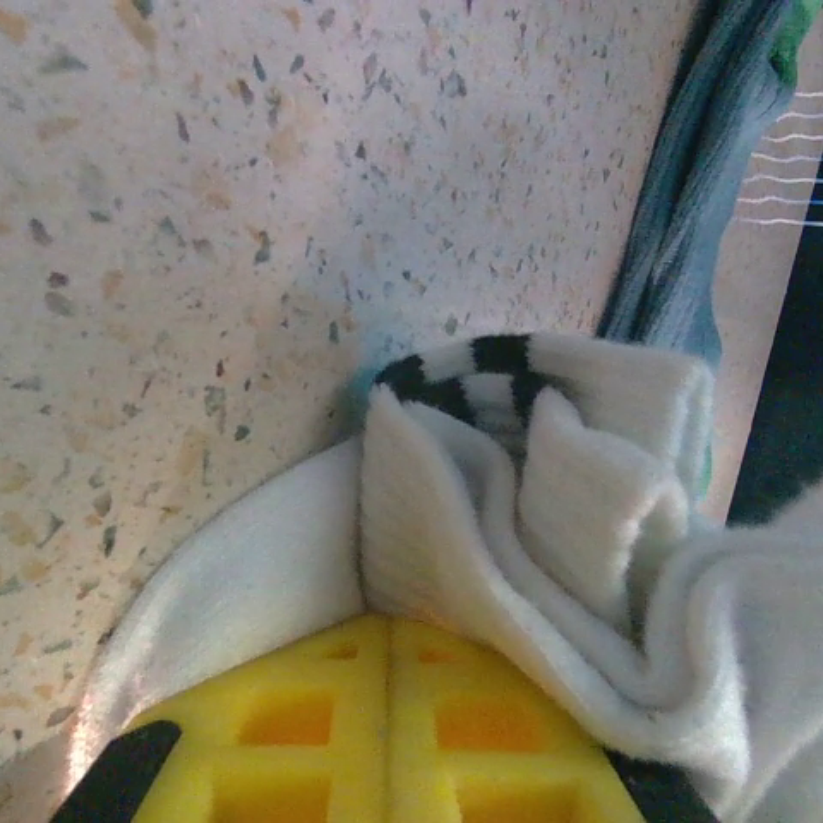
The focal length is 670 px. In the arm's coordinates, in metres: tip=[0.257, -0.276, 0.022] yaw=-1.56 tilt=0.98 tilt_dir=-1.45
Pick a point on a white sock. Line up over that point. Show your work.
White sock: at (515, 516)
Spot straight below the gripper: (314, 620)
Error right in the image ≈ 0.007 m
Error up in the image ≈ 0.023 m
Image right, in the arm's axes = (cos(yaw), sin(yaw)) = (cos(-1.56), sin(-1.56)) = (0.011, -1.000)
Image up, in the arm's axes = (-sin(yaw), cos(yaw)) = (1.000, 0.011)
Move = error right * image right + error up * image up = 0.007 * (0.011, -1.000) + 0.023 * (1.000, 0.011) = (0.023, -0.007) m
Target = tip + move = (0.257, -0.276) + (0.023, -0.007) = (0.280, -0.283) m
Length of the move = sqrt(0.023^2 + (-0.007)^2) = 0.024 m
Already lined up (within 0.02 m)? 0.024 >= 0.02, so no
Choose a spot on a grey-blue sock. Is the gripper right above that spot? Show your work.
Grey-blue sock: at (695, 225)
Spot straight below the gripper: (314, 620)
Error right in the image ≈ 0.134 m
Error up in the image ≈ 0.047 m
Image right, in the arm's axes = (cos(yaw), sin(yaw)) = (cos(-1.56), sin(-1.56)) = (0.011, -1.000)
Image up, in the arm's axes = (-sin(yaw), cos(yaw)) = (1.000, 0.011)
Move = error right * image right + error up * image up = 0.134 * (0.011, -1.000) + 0.047 * (1.000, 0.011) = (0.048, -0.133) m
Target = tip + move = (0.257, -0.276) + (0.048, -0.133) = (0.305, -0.409) m
Length of the move = sqrt(0.048^2 + (-0.133)^2) = 0.141 m
Lined up (within 0.02 m)? 0.141 >= 0.02, so no
